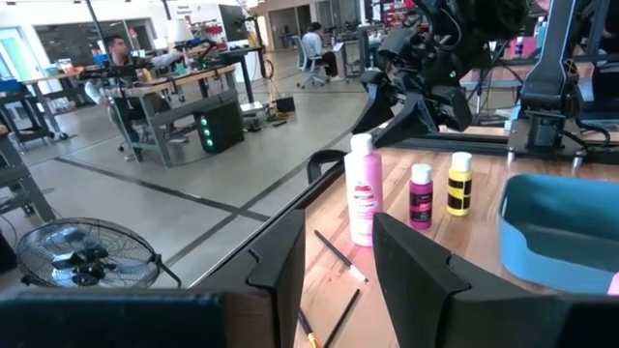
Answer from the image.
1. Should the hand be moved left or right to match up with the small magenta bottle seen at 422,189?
right
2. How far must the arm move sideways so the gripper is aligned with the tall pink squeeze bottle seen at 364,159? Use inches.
right by 2.2
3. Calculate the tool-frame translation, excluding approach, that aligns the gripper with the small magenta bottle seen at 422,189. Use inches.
right by 5.8, down by 4.6
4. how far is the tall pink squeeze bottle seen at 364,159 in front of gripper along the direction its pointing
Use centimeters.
29.2
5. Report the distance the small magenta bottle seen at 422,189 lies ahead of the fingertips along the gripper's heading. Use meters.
0.321
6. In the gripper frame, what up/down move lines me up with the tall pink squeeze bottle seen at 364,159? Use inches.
down by 2.5
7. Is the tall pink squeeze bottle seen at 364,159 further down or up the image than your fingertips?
up
